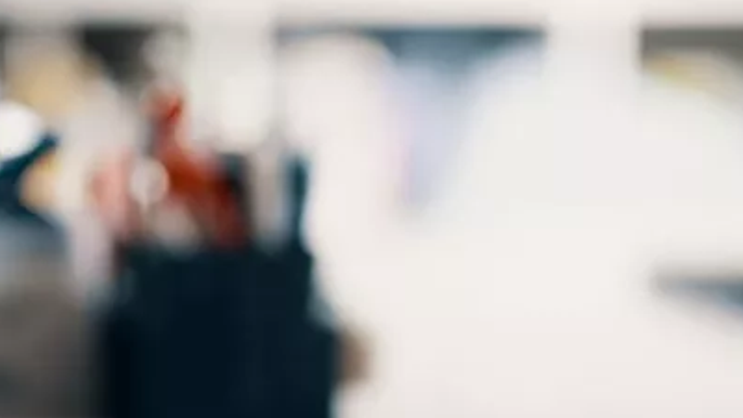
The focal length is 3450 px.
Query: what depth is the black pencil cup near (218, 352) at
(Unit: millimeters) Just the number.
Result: 1634
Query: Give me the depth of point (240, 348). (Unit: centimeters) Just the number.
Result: 163.5
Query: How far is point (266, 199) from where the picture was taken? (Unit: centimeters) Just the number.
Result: 164.2
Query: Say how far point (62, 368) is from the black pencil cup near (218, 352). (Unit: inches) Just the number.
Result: 5.1
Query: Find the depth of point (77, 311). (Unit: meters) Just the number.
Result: 1.711
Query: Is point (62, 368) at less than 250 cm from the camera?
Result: Yes
